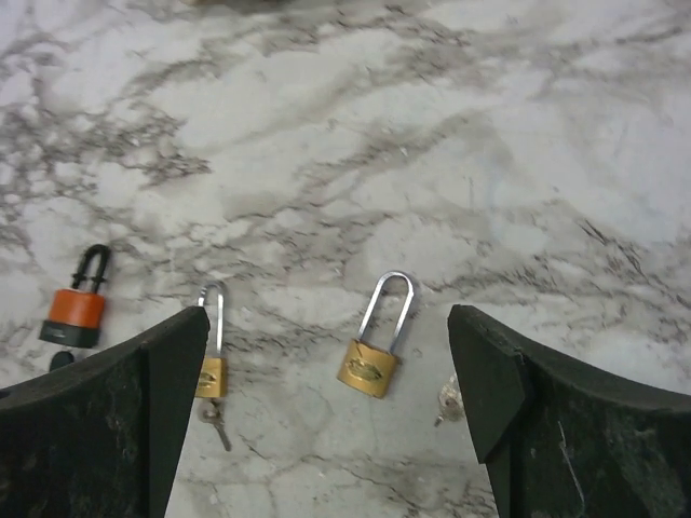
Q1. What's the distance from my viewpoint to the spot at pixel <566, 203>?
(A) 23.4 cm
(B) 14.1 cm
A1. A

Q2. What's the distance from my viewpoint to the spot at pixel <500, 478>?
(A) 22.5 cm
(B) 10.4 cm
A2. B

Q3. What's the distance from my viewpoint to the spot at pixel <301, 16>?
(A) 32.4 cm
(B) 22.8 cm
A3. A

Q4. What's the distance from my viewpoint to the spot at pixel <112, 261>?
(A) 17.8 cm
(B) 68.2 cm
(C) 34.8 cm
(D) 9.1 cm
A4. C

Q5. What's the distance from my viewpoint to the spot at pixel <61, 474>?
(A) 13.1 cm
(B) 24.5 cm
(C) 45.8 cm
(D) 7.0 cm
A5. D

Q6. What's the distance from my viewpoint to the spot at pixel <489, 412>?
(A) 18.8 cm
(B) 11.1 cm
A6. B

